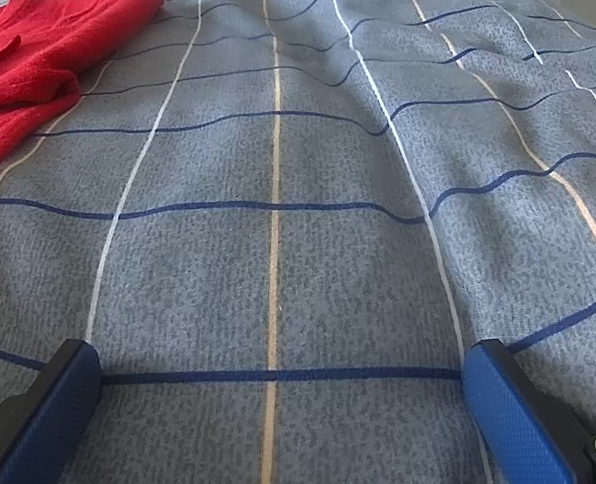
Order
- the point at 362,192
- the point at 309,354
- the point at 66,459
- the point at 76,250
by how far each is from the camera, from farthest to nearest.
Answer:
the point at 362,192 > the point at 76,250 > the point at 309,354 > the point at 66,459

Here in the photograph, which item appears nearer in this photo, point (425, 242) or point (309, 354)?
point (309, 354)

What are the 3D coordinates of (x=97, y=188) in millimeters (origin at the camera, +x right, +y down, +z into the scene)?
(-65, -17, 148)

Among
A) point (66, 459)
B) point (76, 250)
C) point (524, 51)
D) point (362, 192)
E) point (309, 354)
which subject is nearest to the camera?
point (66, 459)

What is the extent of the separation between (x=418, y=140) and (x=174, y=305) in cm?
10.3

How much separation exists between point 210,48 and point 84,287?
17.8 centimetres

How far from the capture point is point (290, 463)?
0.08 m

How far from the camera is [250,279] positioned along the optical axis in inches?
4.64

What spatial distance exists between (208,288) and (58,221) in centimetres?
5.6

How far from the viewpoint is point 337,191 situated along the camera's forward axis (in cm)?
14.4

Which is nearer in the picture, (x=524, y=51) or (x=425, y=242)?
(x=425, y=242)

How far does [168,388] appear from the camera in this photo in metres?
0.10

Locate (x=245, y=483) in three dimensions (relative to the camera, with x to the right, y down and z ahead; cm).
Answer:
(-0.9, 4.4, 8.1)

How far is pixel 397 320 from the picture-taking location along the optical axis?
0.364 ft

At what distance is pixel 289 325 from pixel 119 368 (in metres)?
0.04

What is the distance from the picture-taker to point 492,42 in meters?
0.23

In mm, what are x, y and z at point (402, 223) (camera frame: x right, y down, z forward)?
(30, -5, 138)

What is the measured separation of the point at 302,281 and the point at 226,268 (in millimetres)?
19

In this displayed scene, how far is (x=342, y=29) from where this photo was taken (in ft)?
0.85

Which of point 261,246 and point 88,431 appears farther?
point 261,246

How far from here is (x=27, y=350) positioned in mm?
99

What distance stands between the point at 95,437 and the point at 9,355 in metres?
0.03

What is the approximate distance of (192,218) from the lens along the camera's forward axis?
5.30 inches
